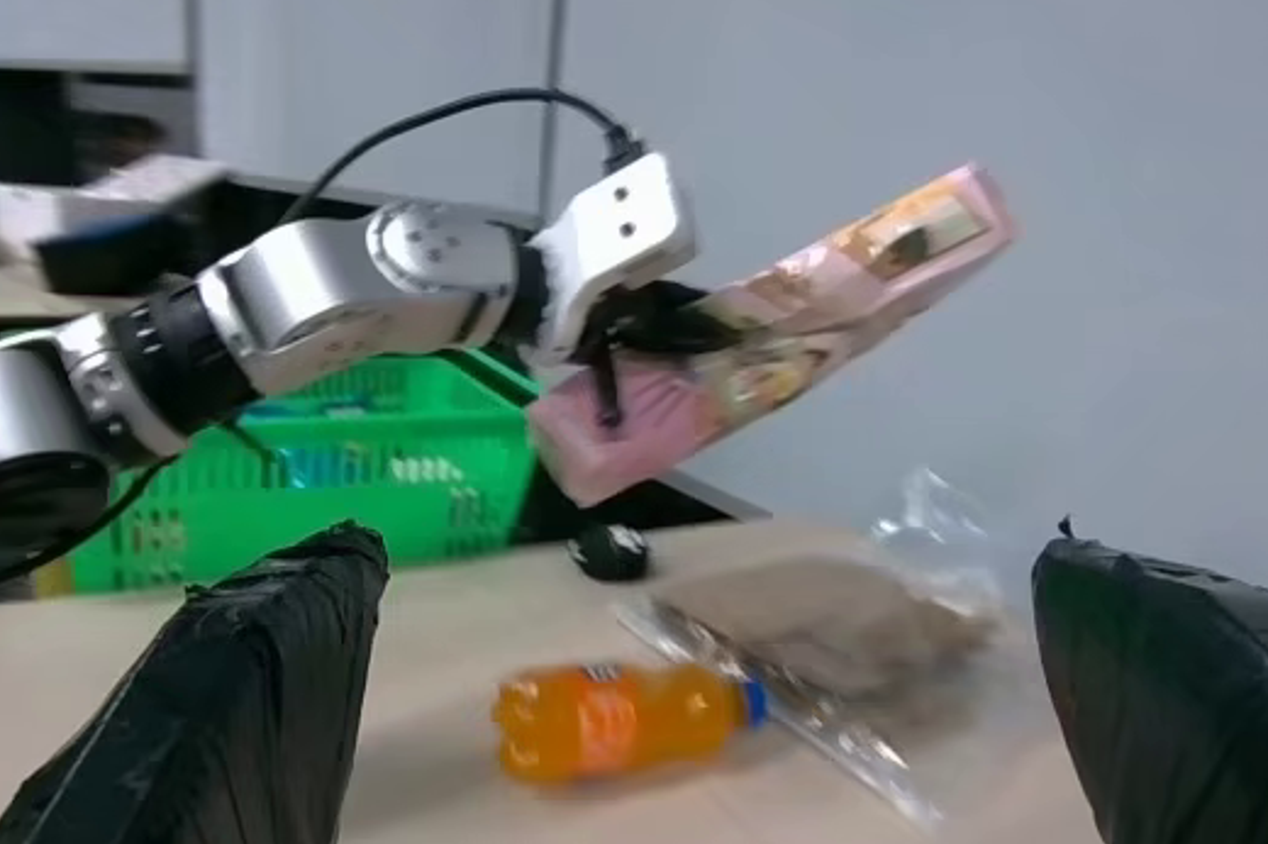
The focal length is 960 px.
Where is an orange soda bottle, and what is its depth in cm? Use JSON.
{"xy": [576, 720], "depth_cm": 48.5}
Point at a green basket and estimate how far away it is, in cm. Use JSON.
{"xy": [430, 462], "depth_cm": 76.3}
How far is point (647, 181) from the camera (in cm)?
38.4
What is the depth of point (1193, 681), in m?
0.07
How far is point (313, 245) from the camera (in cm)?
36.5
